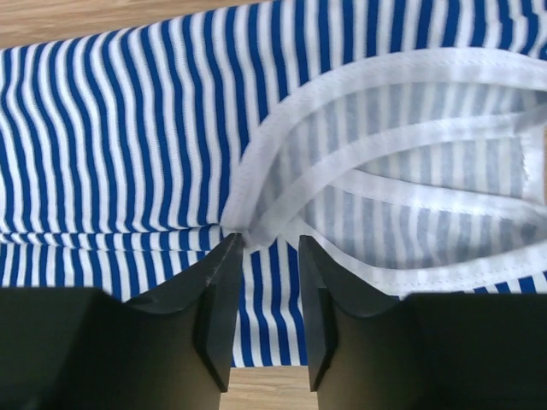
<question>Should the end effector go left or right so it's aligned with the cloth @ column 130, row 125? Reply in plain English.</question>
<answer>That's left.</answer>
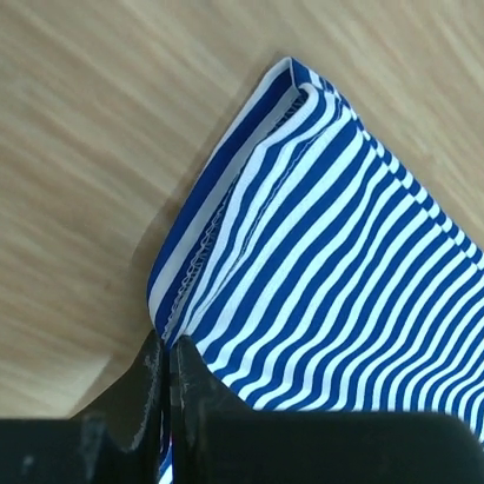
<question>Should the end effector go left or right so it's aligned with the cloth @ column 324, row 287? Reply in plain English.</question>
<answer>That's right.</answer>
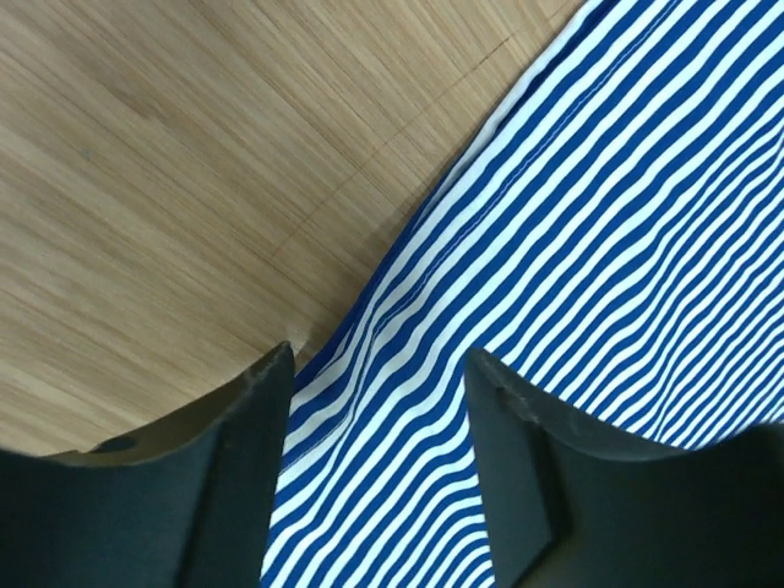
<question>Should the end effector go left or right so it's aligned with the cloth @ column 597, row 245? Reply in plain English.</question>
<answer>That's right.</answer>
